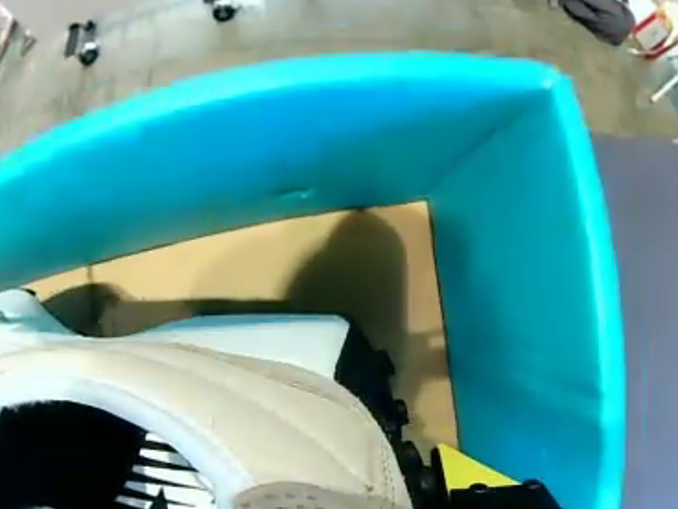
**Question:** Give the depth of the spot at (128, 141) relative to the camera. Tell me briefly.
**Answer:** The spot at (128, 141) sits 8.6 centimeters from the camera.

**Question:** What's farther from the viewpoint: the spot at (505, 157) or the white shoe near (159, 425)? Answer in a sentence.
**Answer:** As for the spot at (505, 157) and the white shoe near (159, 425), the farther away is the spot at (505, 157).

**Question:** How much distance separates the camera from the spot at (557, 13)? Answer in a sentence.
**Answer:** The spot at (557, 13) has a depth from the camera of 111.5 centimeters.

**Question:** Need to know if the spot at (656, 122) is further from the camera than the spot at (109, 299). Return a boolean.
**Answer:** true

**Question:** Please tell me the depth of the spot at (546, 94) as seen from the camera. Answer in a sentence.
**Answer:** Looking through the camera, the spot at (546, 94) is about 8.6 centimeters away.

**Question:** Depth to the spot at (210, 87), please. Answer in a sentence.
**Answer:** The range from the camera to the spot at (210, 87) is 8.1 centimeters.

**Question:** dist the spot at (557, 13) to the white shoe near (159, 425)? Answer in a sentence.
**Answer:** A straight line from the spot at (557, 13) to the white shoe near (159, 425) would be 166.4 centimeters long.

